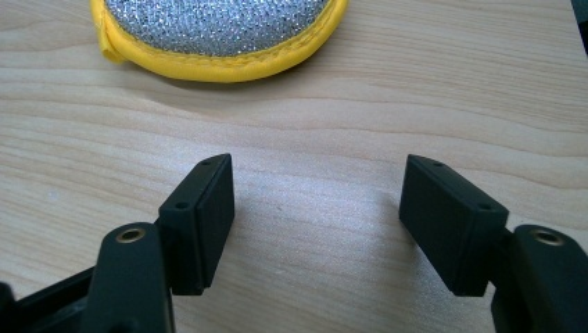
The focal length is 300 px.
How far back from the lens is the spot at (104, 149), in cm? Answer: 12.2cm
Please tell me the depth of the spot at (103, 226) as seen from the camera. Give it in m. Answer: 0.107m
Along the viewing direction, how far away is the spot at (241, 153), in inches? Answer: 4.8in
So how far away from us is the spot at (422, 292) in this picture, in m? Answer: 0.098m
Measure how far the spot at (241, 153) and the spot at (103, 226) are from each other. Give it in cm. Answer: 5.6cm
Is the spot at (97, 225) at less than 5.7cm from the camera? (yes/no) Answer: no
